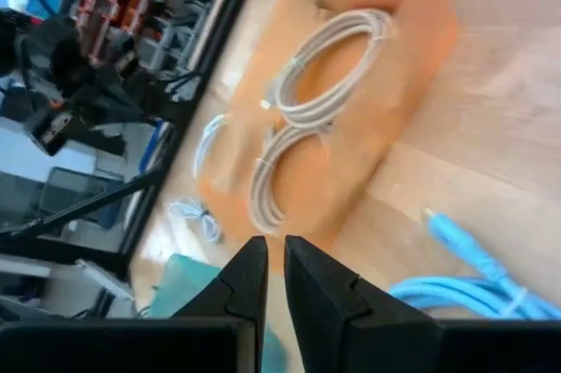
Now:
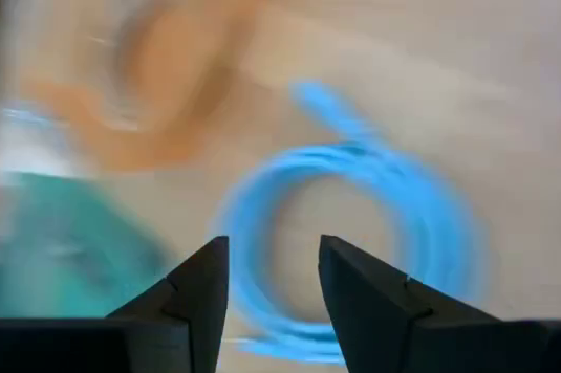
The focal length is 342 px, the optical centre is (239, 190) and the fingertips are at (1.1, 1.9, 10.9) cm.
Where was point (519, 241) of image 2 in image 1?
out of view
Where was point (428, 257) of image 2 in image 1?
out of view
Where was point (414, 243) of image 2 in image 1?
out of view
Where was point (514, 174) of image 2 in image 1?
out of view
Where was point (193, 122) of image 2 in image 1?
[327, 235]
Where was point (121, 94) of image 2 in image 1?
[268, 204]
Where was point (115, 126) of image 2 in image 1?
[264, 229]
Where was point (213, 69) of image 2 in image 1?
[349, 194]
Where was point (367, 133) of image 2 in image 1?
[500, 273]
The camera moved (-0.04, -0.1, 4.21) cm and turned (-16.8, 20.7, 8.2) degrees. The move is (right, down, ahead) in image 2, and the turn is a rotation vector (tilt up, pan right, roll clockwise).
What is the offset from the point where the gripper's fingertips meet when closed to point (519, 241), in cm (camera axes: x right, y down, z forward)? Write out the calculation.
In image 1: out of view, so can't triangulate
Depth by eye: about 15.1 cm
Right of the camera = (x - centre x) * depth / focal length = (519 - 239) * 15.1 / 342 = 12.4 cm
Down from the camera = (y - centre y) * depth / focal length = (241 - 190) * 15.1 / 342 = 2.3 cm
Offset = (right, down, depth) - fingertips = (12.4, 2.3, 15.1) - (1.1, 1.9, 10.9) = (11.3, 0.4, 4.2) cm
Between the fingers? no
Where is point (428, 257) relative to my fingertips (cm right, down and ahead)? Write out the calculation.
In image 1: out of view, so can't triangulate
Depth by eye: about 17.1 cm
Right of the camera = (x - centre x) * depth / focal length = (428 - 239) * 17.1 / 342 = 9.5 cm
Down from the camera = (y - centre y) * depth / focal length = (257 - 190) * 17.1 / 342 = 3.4 cm
Offset = (right, down, depth) - fingertips = (9.5, 3.4, 17.1) - (1.1, 1.9, 10.9) = (8.4, 1.5, 6.2) cm
Between the fingers? no
